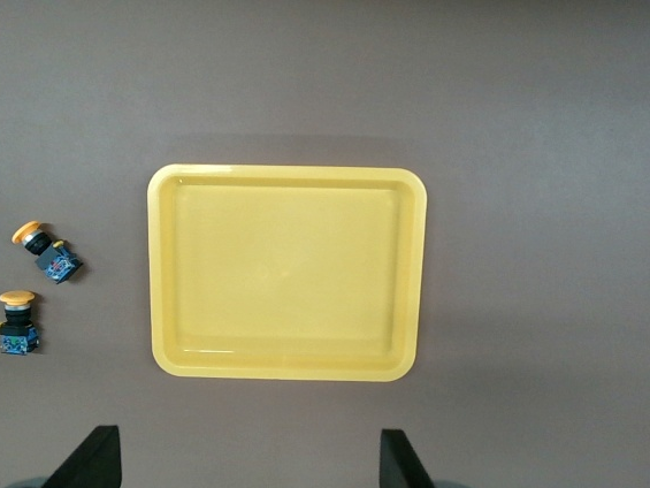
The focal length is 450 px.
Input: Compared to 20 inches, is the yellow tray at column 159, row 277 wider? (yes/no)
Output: no
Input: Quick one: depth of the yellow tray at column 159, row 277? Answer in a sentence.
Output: In this image, the depth of the yellow tray at column 159, row 277 is roughly 54.8 centimeters.
